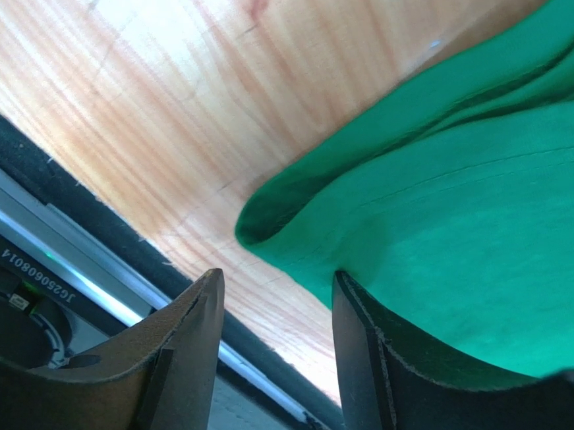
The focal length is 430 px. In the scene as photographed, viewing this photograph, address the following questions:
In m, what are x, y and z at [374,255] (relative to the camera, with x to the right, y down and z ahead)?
(0.032, 0.015, 0.157)

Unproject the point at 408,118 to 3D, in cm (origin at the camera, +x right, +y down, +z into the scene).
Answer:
(3.5, -2.8, 12.5)

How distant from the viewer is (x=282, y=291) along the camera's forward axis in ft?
0.582

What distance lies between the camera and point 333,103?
0.410 feet

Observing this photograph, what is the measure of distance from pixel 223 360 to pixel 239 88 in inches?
5.72

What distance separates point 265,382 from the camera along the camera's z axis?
226mm

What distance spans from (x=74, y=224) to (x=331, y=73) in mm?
132

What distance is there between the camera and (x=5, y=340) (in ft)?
0.518

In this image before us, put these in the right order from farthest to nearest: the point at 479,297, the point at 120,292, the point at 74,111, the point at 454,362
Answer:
1. the point at 120,292
2. the point at 479,297
3. the point at 74,111
4. the point at 454,362

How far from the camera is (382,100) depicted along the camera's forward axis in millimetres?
122

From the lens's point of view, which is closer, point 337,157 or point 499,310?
point 337,157

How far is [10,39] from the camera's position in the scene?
0.120 m

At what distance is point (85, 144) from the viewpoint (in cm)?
14.0

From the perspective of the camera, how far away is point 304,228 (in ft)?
0.477

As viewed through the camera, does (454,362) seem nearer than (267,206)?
Yes

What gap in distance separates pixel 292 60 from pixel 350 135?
2.8 cm

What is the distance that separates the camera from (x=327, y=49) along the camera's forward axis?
0.115m

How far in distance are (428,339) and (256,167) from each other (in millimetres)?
77

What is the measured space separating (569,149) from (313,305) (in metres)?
0.107

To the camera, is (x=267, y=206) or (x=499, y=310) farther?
(x=499, y=310)

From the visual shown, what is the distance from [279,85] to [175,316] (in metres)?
0.069

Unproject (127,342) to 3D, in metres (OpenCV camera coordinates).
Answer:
(-0.031, 0.025, 0.081)

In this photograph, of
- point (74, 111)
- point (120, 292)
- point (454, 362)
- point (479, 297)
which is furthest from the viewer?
point (120, 292)
